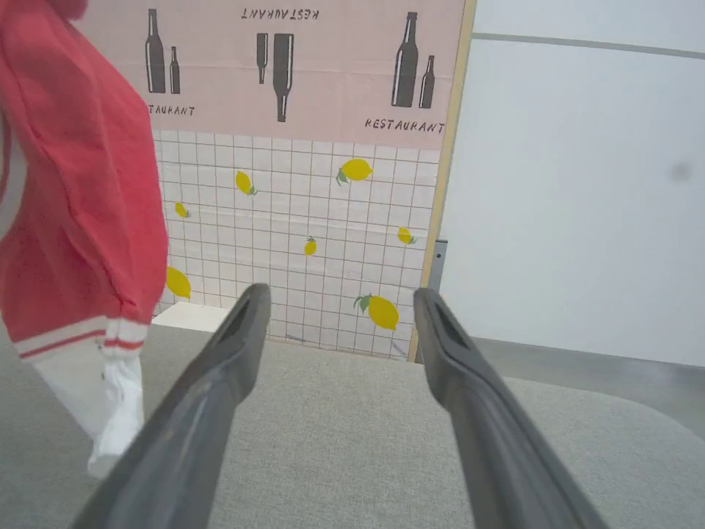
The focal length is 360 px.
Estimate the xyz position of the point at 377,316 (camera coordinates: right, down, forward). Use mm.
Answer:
(66, 138, 963)

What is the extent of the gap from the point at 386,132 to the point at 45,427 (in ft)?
2.552

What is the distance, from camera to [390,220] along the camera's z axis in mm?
885

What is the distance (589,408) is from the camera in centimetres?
41.6

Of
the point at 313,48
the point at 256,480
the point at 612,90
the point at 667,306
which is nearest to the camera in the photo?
the point at 256,480

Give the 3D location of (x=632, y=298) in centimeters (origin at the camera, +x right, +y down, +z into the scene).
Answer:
(78.2, 9.6, 104.5)

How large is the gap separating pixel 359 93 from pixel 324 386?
0.670m

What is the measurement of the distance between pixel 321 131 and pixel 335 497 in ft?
2.485

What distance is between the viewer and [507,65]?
0.907 metres

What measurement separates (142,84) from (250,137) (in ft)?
0.959

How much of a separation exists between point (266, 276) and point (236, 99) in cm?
44.8

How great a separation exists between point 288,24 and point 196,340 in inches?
28.13

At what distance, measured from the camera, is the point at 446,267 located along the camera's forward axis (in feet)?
3.568

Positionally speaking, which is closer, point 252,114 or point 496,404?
point 496,404

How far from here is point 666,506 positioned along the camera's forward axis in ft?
0.967

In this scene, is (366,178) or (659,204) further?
(659,204)

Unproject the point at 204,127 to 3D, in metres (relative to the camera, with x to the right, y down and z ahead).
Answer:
(-0.365, -0.339, 0.870)

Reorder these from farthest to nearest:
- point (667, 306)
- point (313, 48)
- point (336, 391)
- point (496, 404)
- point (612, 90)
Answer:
point (667, 306)
point (612, 90)
point (313, 48)
point (336, 391)
point (496, 404)

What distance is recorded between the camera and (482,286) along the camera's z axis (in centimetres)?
109.1

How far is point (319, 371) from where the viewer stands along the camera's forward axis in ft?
1.359

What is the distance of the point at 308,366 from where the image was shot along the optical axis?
0.424 meters

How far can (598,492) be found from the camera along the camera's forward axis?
11.76 inches
